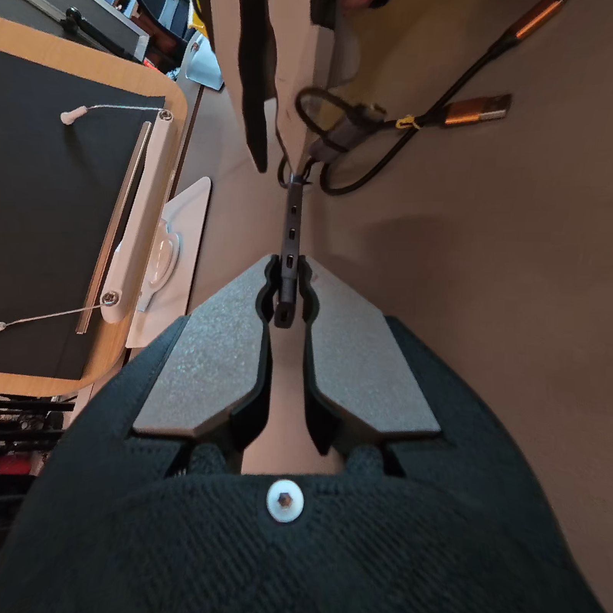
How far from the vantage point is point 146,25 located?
77.14 inches

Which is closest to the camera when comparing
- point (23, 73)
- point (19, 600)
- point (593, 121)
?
point (19, 600)

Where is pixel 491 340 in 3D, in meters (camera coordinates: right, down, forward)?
(0.084, 0.015, 0.148)

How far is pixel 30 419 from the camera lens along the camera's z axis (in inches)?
101.90

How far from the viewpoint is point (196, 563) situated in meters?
0.045

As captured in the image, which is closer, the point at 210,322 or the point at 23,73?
the point at 210,322

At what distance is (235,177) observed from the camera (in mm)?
349

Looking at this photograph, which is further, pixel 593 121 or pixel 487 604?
pixel 593 121

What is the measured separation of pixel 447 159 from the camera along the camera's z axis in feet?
0.598

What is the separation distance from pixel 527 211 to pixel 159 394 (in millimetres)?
173

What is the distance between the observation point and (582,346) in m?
0.128

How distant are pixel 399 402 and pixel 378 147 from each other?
7.98 inches

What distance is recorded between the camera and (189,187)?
42.2 centimetres

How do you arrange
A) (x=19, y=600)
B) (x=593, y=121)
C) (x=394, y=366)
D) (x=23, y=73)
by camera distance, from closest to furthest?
(x=19, y=600), (x=394, y=366), (x=593, y=121), (x=23, y=73)

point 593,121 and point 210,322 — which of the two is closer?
point 210,322

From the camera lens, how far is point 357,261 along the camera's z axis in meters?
0.207

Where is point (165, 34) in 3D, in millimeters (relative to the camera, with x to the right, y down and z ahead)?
(-1018, -1955, 2020)

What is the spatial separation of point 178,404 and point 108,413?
1.5cm

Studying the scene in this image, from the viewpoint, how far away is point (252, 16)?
5.62 inches

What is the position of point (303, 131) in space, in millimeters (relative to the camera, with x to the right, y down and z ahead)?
(-2, -88, 149)

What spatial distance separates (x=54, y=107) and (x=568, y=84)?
1.293ft

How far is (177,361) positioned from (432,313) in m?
0.134
